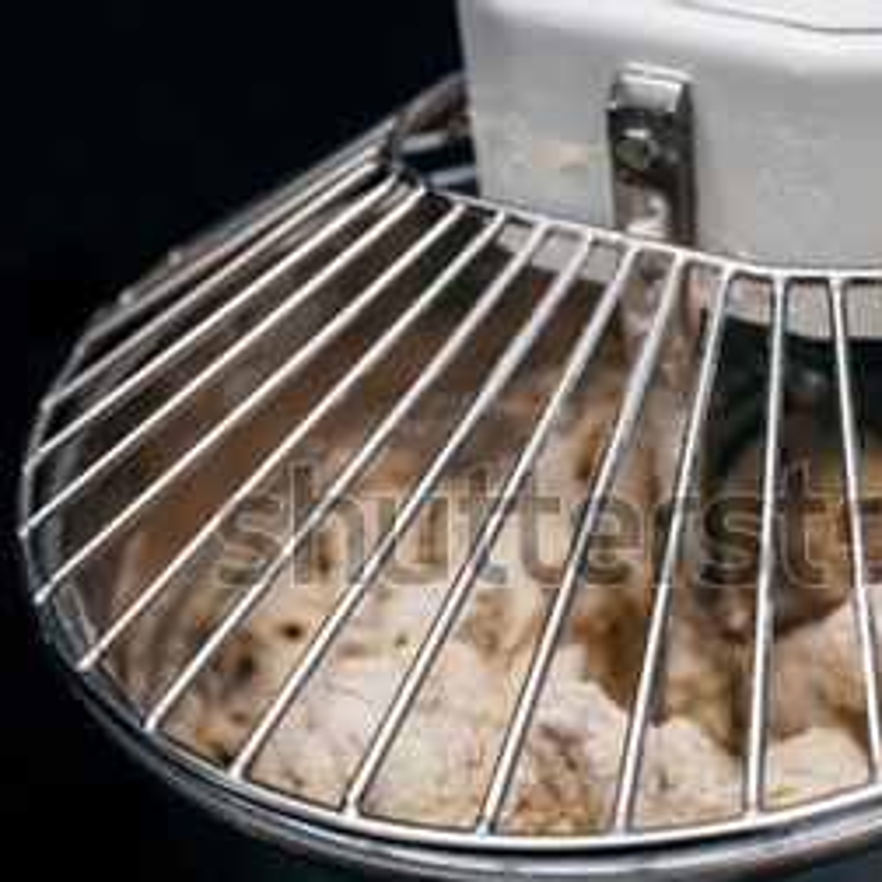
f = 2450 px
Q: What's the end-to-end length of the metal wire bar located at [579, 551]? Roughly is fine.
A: approx. 17 cm
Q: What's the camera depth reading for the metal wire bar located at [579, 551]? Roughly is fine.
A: approx. 72 cm
